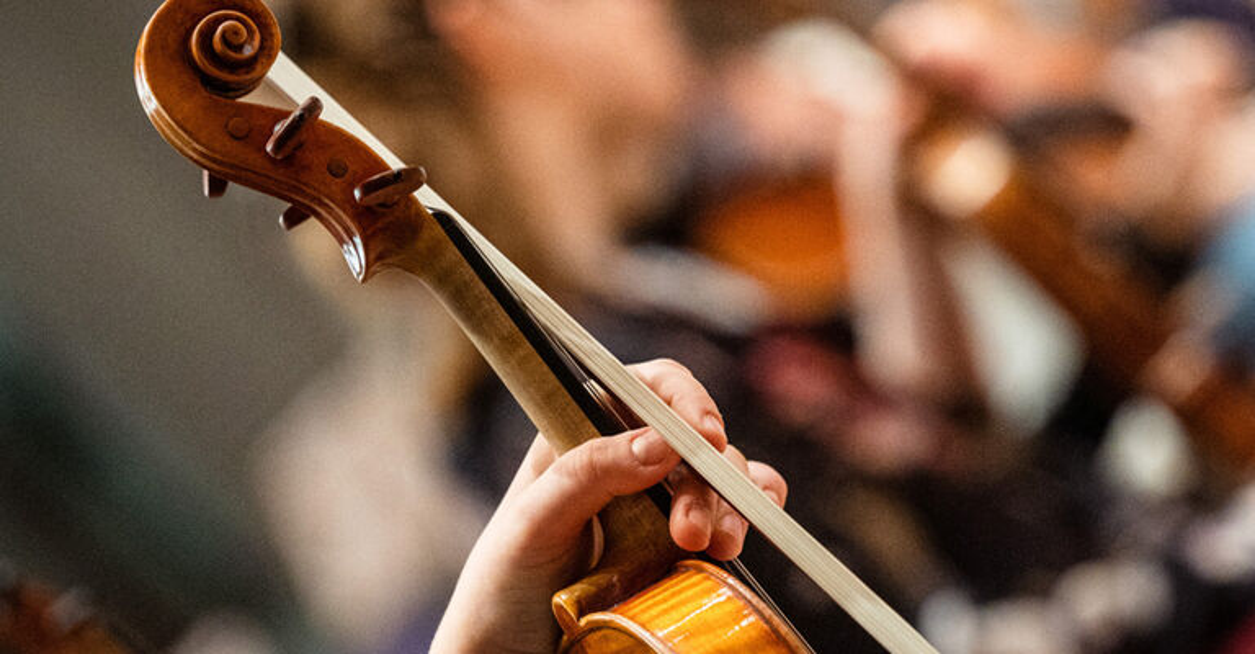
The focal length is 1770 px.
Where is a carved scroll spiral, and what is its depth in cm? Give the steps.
Pixel: (232, 51)
Edges: (198, 23), (263, 77)
Apparent size = sqrt((263 - 198)^2 + (77 - 23)^2) = 85 px
Real size: about 2.6 cm
Distance = focal length * real size / apparent size = 1770 * 2.6 / 85 = 54.1 cm
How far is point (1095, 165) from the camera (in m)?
0.703
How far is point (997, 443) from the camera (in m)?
0.715
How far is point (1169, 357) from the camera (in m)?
0.694
